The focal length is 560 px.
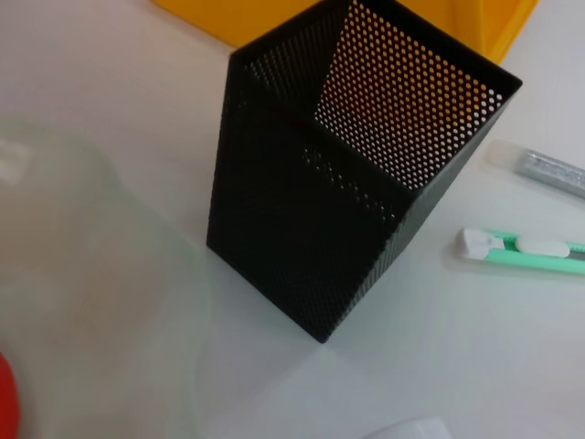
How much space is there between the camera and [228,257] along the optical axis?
248 mm

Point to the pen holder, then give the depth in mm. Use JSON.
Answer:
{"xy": [356, 173], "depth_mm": 163}

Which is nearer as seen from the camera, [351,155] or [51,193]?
[351,155]

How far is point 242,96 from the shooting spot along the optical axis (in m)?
0.174

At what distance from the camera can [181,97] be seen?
0.306 m

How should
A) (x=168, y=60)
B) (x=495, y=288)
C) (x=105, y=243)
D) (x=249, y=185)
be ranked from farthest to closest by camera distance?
(x=168, y=60)
(x=495, y=288)
(x=105, y=243)
(x=249, y=185)

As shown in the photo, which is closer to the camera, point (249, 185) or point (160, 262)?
point (249, 185)

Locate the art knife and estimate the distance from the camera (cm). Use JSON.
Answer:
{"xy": [526, 253], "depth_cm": 27.7}

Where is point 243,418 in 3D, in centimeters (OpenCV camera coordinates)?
(-1.7, 7.6, 21.8)

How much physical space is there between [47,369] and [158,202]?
8.9cm

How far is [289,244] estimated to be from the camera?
8.23 inches

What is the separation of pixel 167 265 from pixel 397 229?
11.2cm

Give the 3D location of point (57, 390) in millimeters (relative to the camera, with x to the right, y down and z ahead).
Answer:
(-85, 63, 209)

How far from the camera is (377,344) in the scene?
245mm

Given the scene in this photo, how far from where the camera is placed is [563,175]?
0.309 metres

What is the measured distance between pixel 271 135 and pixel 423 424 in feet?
0.445

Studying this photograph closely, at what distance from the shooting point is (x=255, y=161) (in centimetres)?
19.1

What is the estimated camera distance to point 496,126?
337 millimetres

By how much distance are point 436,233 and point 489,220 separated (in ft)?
0.109
